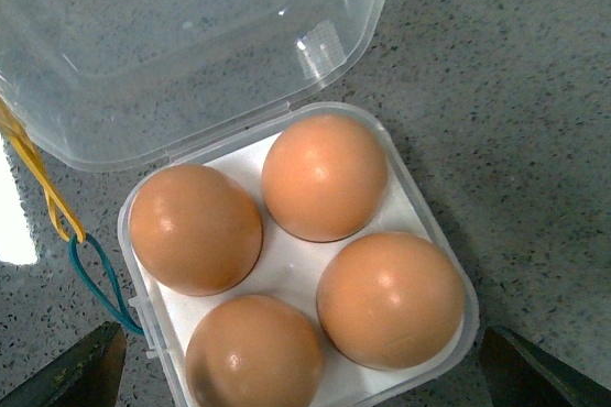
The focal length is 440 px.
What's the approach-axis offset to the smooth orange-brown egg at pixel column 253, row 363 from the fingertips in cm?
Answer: about 0.9 cm
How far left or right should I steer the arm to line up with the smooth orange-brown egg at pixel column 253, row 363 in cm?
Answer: left 0.9 cm
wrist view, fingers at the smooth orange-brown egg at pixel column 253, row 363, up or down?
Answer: down
